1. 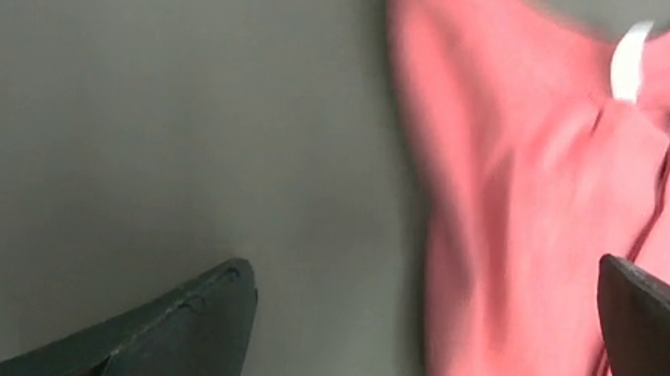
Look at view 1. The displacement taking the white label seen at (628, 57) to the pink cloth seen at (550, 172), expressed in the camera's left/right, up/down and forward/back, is 4.4 cm to the left, 5.1 cm down and 4.5 cm back.
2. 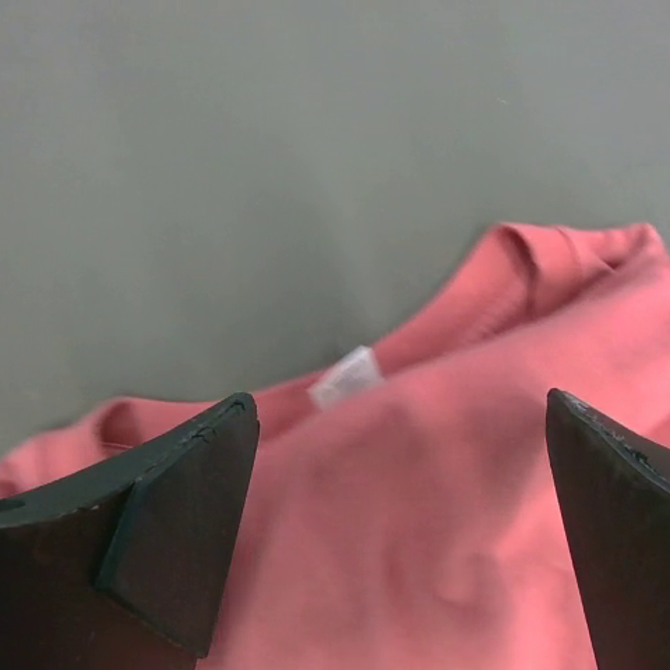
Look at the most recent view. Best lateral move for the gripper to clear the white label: right.
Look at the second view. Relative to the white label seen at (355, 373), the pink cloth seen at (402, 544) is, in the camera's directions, 1.6 cm to the right, 4.6 cm down and 3.6 cm back.
